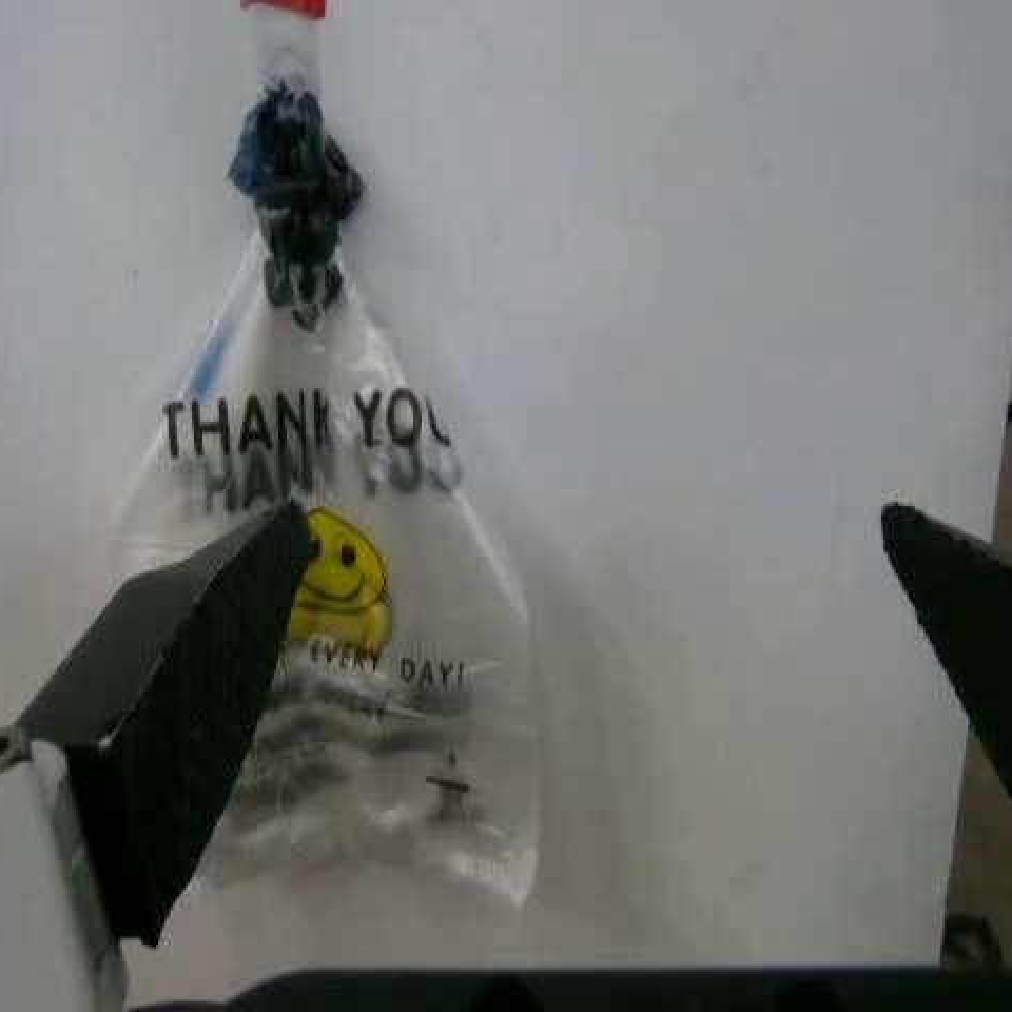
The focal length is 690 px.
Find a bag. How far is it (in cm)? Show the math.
Pixel: (393, 753)
Edge pixels: (120, 523), (456, 435)
Apparent size = √((456 - 120)² + (523 - 435)²) = 347 px
True size ≈ 25.1 cm
Depth = focal length · true size / apparent size = 690 · 25.1 / 347 = 49.9 cm
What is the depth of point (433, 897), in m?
0.590
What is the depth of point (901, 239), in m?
0.476
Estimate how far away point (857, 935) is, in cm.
59.5
